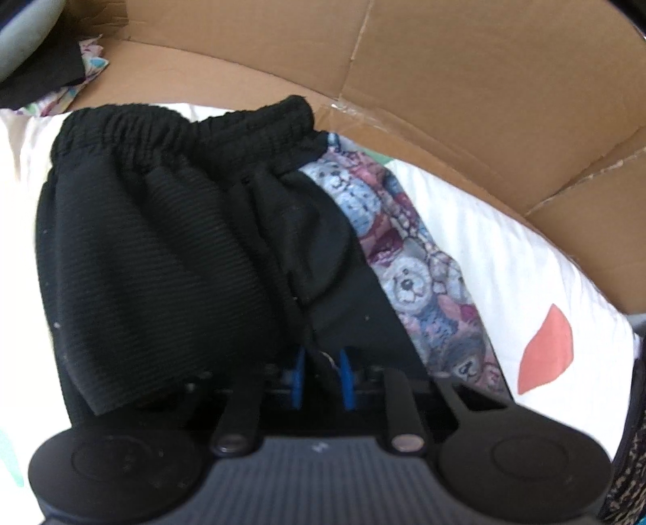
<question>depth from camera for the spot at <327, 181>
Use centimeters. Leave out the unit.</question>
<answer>16.0</answer>
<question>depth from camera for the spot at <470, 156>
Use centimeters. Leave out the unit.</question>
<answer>23.5</answer>
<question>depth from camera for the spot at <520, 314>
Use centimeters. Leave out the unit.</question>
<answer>18.4</answer>
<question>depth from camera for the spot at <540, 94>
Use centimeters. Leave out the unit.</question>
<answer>14.3</answer>
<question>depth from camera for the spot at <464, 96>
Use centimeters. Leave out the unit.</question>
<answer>18.5</answer>
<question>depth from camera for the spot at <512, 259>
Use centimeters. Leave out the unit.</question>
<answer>19.2</answer>
